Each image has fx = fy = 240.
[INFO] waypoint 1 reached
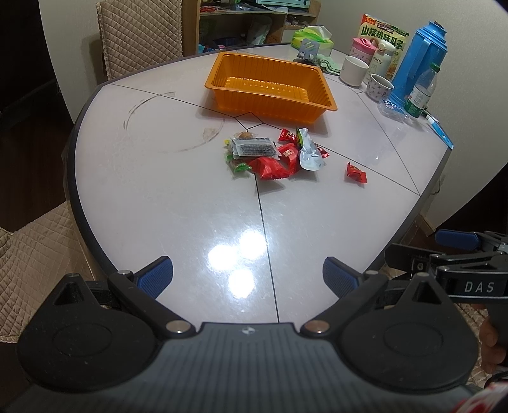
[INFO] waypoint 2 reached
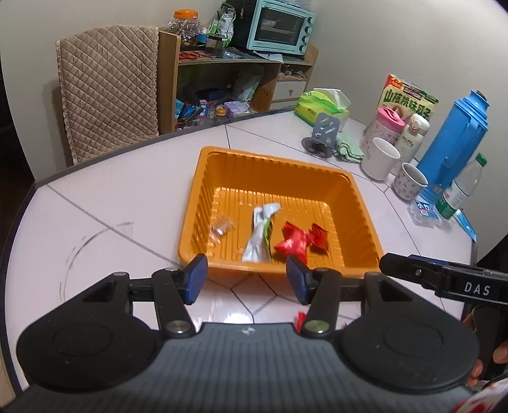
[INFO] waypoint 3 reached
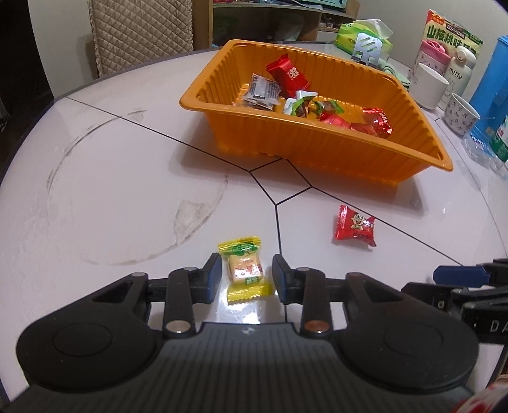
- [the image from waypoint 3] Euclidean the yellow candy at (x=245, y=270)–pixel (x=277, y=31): 55.3 inches
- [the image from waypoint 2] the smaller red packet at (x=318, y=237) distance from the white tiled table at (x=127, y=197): 12.5 inches
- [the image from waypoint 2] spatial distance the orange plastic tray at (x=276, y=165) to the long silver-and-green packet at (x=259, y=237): 5.3 inches
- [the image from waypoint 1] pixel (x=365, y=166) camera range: 18.0 inches
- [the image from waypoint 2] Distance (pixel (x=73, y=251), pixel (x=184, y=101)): 36.8 inches
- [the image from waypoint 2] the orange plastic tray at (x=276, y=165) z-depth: 15.5 inches
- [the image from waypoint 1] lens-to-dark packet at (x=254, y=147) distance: 15.4 inches
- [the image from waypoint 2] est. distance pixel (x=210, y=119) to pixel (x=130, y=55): 21.1 inches
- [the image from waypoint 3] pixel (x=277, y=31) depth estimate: 43.6 inches
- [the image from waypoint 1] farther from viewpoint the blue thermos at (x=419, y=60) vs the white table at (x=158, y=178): the blue thermos
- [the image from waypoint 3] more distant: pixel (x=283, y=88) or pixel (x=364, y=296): pixel (x=283, y=88)
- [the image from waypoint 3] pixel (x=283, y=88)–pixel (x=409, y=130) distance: 7.2 inches
